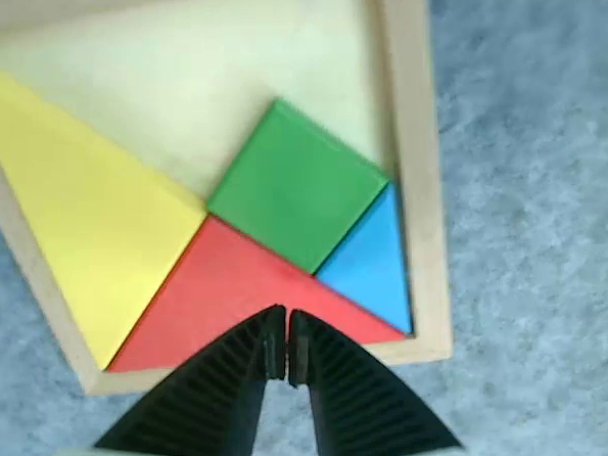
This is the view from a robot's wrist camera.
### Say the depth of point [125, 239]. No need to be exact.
13 cm

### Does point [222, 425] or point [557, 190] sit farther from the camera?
Point [557, 190]

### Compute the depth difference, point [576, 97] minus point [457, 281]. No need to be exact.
-2 cm

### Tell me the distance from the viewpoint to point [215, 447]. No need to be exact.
8 cm

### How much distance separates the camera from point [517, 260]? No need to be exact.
13 cm

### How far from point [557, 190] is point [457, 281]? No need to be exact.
4 cm

